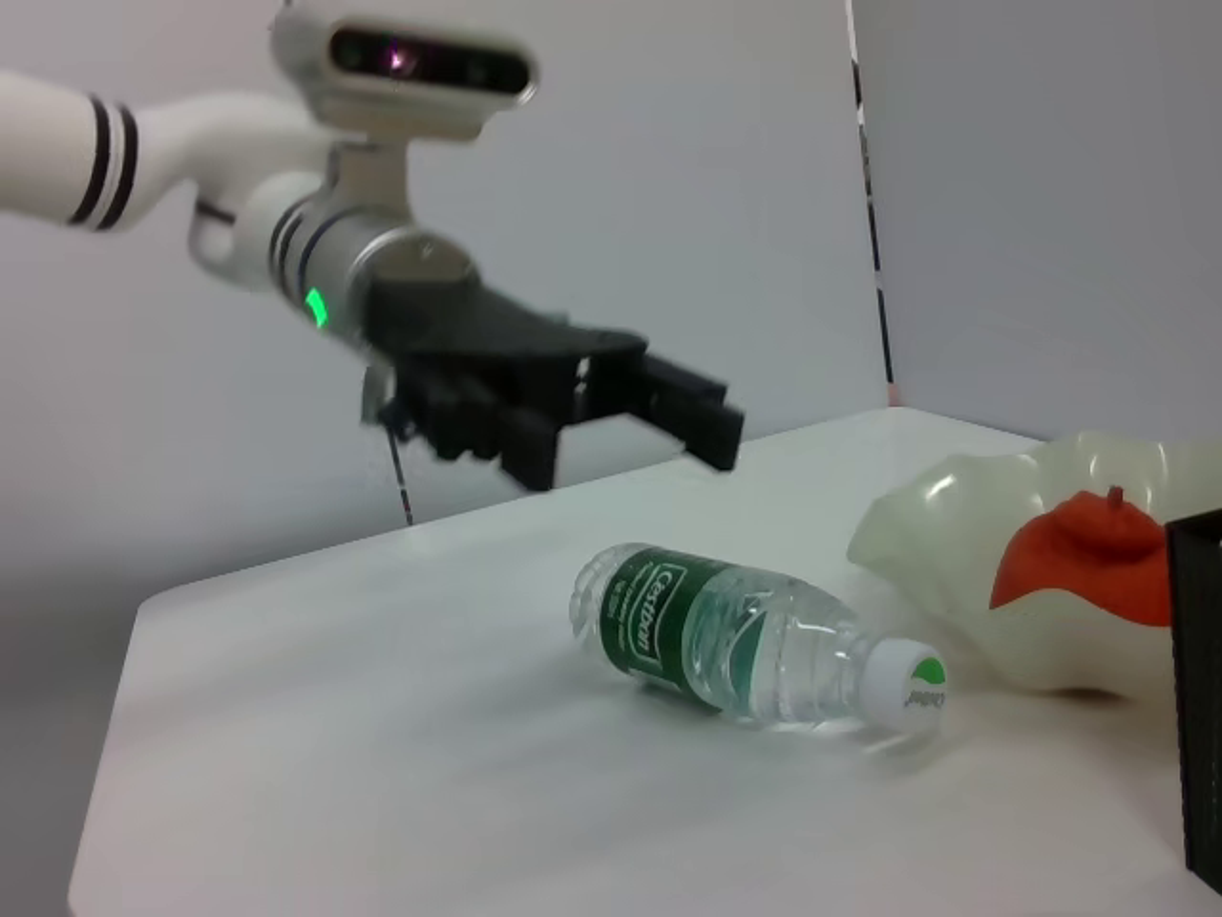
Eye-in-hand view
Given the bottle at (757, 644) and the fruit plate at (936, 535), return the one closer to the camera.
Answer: The bottle
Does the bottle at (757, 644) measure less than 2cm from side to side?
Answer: No
